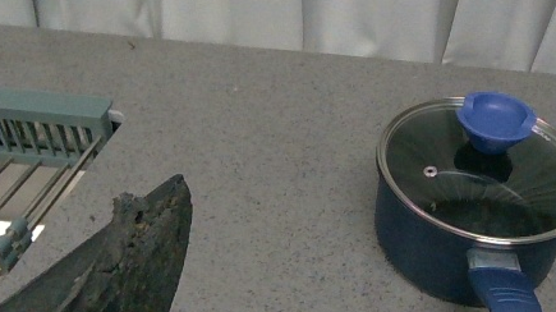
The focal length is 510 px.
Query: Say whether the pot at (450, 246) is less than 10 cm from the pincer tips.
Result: no
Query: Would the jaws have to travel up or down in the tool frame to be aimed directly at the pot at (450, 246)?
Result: down
